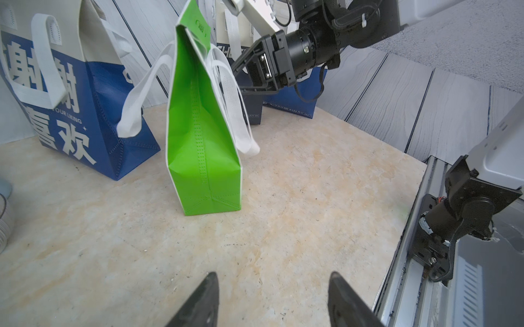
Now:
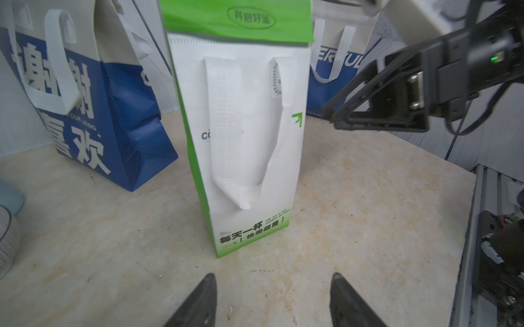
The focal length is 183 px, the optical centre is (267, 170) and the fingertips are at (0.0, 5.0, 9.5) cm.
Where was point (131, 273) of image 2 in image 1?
[119, 249]
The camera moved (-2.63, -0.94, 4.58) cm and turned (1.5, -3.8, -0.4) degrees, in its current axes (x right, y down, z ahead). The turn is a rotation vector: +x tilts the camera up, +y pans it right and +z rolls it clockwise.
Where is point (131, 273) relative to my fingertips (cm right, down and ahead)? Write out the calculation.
Match in image 1: (119, 249)
Lens distortion: small
With the camera's turn undone = (119, 249) rotated by (-1.5, 3.8, 0.4) degrees = (136, 250)
Parallax in y = 250 − 273 = -23 px
Pixels from centre = 250 − 170 = 80 px
Depth = (focal length × move down − pixels from centre × move ahead) ÷ parallax = (183 × (-0.94) − 80 × 4.58) ÷ (-23) = (-172.02 − 366.4) ÷ (-23) = -538.42 ÷ (-23) = 23.4 cm
Right of the camera ≈ -17.4 cm
Down from the camera ≈ 12.3 cm
Offset = (right, down, depth) − fingertips = (-17.4, 12.3, 23.4) − (0.0, 5.0, 9.5) = (-17.4, 7.3, 13.9) cm
If I closed now, would that point be between the fingertips? no
